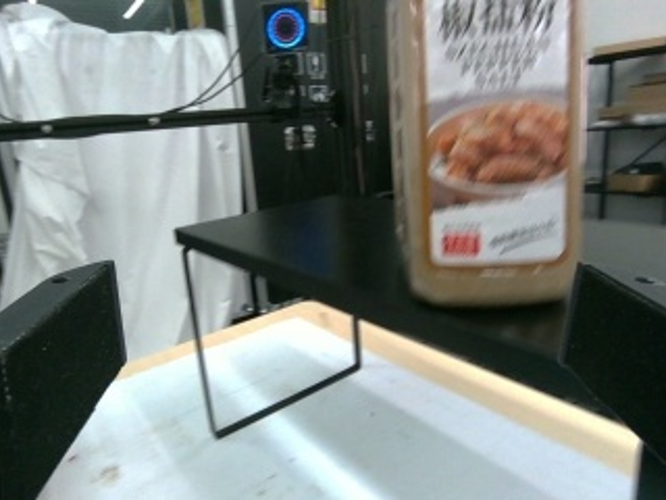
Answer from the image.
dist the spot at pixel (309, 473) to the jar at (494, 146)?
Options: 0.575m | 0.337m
0.337m

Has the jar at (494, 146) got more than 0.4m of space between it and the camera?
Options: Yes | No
No

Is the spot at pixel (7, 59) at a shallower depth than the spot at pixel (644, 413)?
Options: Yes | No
No

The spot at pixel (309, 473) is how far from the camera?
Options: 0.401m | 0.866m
0.401m

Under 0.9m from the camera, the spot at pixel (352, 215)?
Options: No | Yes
Yes

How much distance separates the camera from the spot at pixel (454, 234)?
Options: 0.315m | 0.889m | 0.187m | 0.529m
0.187m

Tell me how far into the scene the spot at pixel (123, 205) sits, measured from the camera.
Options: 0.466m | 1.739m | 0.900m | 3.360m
1.739m

